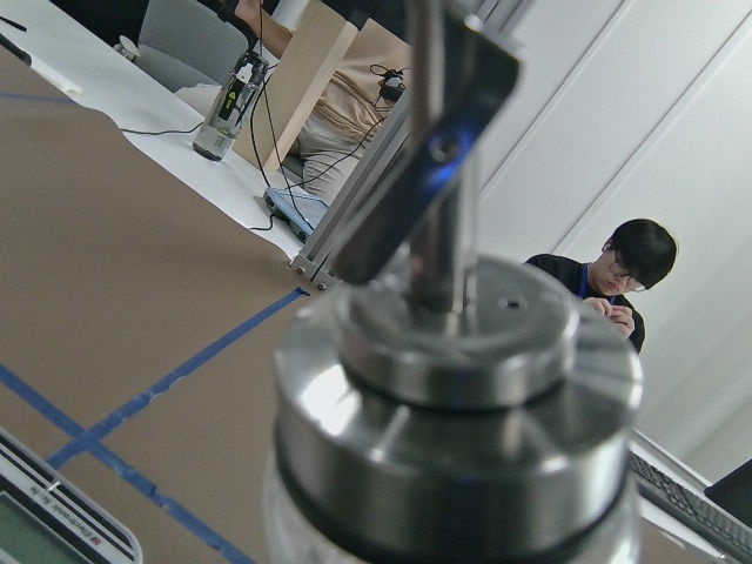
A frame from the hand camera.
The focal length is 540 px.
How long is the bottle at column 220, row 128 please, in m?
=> 0.241
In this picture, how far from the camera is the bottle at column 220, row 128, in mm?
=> 1149
